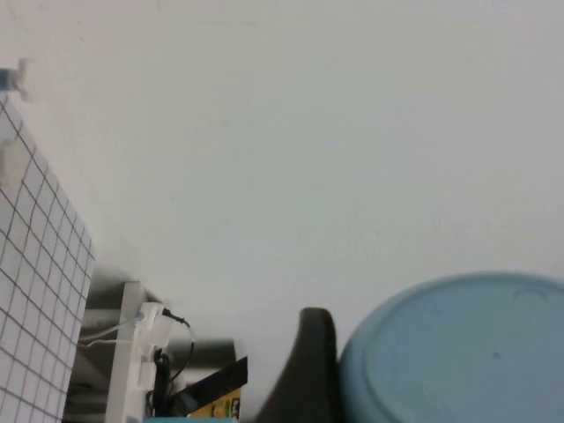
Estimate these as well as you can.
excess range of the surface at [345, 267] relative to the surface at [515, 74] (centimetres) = 23.6
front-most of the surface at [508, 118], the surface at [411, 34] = surface at [411, 34]
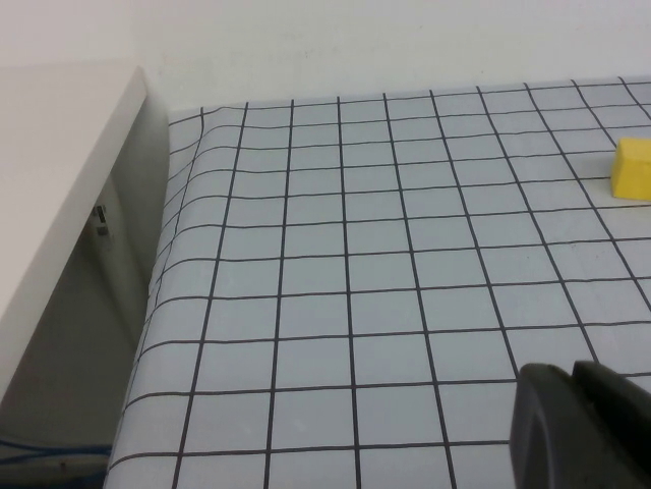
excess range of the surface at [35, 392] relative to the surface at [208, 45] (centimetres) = 26.4
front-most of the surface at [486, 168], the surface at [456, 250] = surface at [456, 250]
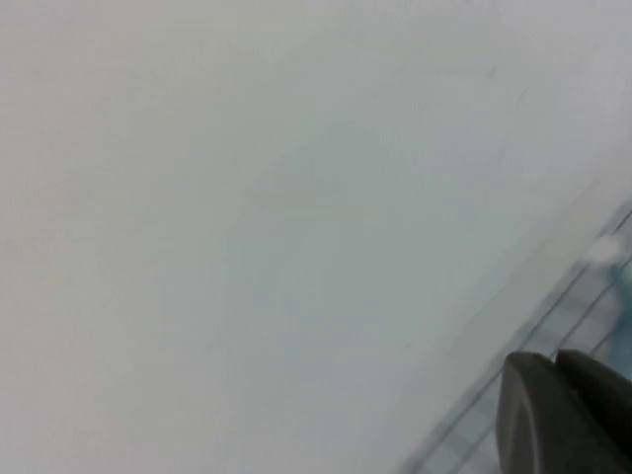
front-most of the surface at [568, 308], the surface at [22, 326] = surface at [22, 326]
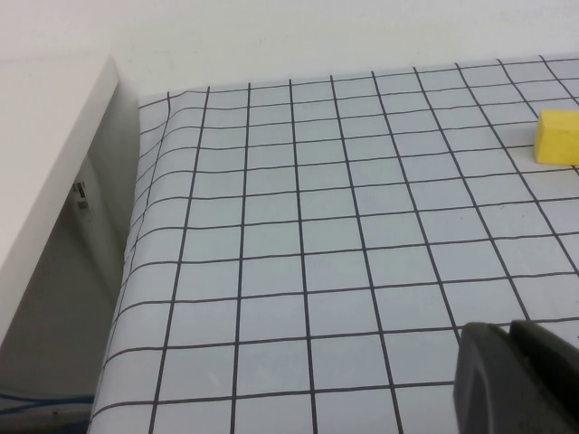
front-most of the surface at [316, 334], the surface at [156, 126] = surface at [316, 334]
